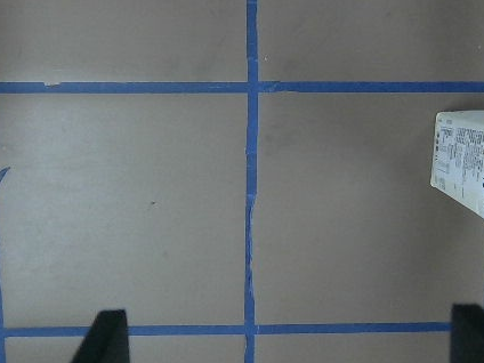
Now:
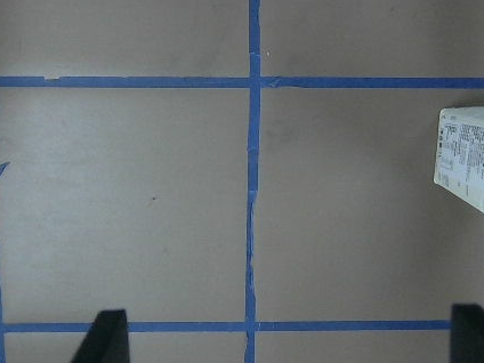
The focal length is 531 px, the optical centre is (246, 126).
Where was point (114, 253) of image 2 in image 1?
[114, 258]
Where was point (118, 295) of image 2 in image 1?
[118, 299]
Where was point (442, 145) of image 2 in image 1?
[438, 148]
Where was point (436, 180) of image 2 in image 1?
[433, 183]
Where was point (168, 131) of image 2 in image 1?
[167, 136]
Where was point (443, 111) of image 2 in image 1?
[439, 114]
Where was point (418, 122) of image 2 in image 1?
[414, 126]
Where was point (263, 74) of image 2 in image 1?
[261, 79]
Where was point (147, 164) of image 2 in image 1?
[147, 169]
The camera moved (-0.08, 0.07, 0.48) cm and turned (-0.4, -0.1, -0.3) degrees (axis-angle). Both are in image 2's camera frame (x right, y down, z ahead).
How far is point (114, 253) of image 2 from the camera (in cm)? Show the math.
Same point in image 1: (114, 258)
Lens distortion: small
With the camera's turn undone = (114, 258) rotated by (0.4, 0.1, 0.3) degrees = (115, 253)
Shift in x = 115 − 114 = 1 px, too small to triangulate
Estimated depth ≈ 50.9 cm
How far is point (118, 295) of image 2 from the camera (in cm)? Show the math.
Same point in image 1: (118, 299)
Lens distortion: small
With the camera's turn undone = (118, 299) rotated by (0.4, 0.1, 0.3) degrees = (118, 294)
Shift in y = 294 − 295 = -1 px, too small to triangulate
Estimated depth ≈ 51.6 cm
